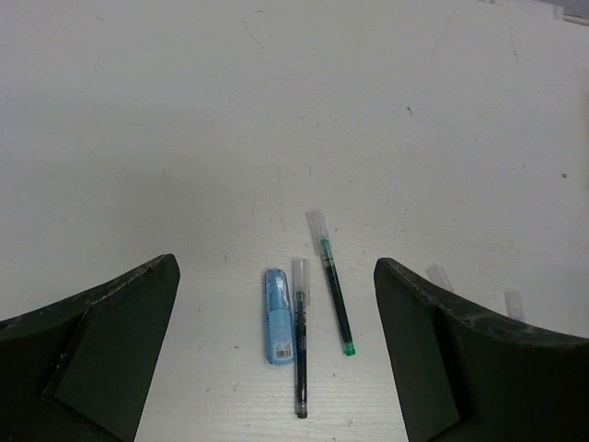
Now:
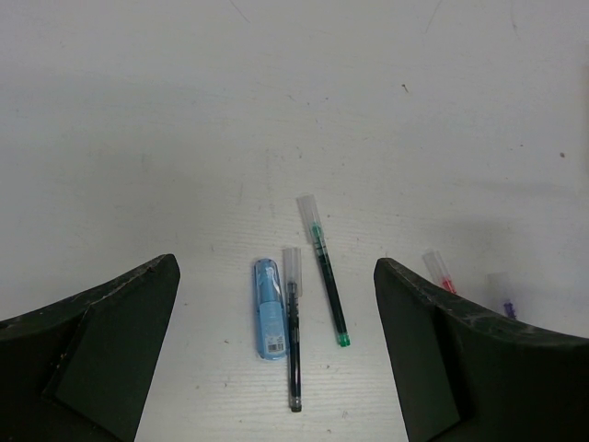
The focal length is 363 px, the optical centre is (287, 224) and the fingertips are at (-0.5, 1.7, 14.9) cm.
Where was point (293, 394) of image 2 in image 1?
[299, 400]
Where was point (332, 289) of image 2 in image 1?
[339, 300]
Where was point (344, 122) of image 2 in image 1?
[352, 141]
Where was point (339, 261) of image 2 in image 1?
[345, 273]
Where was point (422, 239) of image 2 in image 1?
[427, 254]
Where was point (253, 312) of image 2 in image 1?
[263, 319]
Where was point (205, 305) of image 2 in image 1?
[217, 311]
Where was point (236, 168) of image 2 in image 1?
[250, 184]
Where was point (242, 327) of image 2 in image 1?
[252, 333]
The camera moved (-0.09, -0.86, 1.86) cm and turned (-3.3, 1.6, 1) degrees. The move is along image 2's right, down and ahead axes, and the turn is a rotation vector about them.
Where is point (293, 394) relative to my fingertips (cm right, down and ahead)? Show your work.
Match in image 1: (299, 400)
Lens distortion: small
With the camera's turn undone = (299, 400) rotated by (3.3, -1.6, -1) degrees = (291, 375)
Parallax in y = 375 - 394 = -19 px
Pixels from centre = 375 - 224 = 151 px
Depth = (focal length × move down - pixels from centre × move ahead) / parallax = (363 × (-0.86) - 151 × 1.86) / (-19) = (-312.18 - 280.86) / (-19) = -593.04 / (-19) = 31.2 cm
Right of the camera = (x - centre x) × depth / focal length = (293 - 287) × 31.2 / 363 = 0.5 cm
Down from the camera = (y - centre y) × depth / focal length = (394 - 224) × 31.2 / 363 = 14.6 cm
Offset = (right, down, depth) - fingertips = (0.5, 14.6, 31.2) - (-0.5, 1.7, 14.9) = (1.0, 12.9, 16.3) cm
If I closed now, would that point be between the fingertips? no
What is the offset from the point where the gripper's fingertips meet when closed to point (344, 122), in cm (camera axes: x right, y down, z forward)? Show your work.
Match in image 1: (352, 141)
Lens distortion: small
With the camera's turn undone = (352, 141) rotated by (3.3, -1.6, -1) degrees = (341, 118)
Parallax in y = 118 - 122 = -4 px, too small to triangulate
Depth by eye ≈ 35.9 cm
Right of the camera = (x - centre x) × depth / focal length = (344 - 287) × 35.9 / 363 = 5.6 cm
Down from the camera = (y - centre y) × depth / focal length = (122 - 224) × 35.9 / 363 = -10.1 cm
Offset = (right, down, depth) - fingertips = (5.6, -10.1, 35.9) - (-0.5, 1.7, 14.9) = (6.1, -11.8, 21.0) cm
If I closed now, would that point be between the fingertips? no
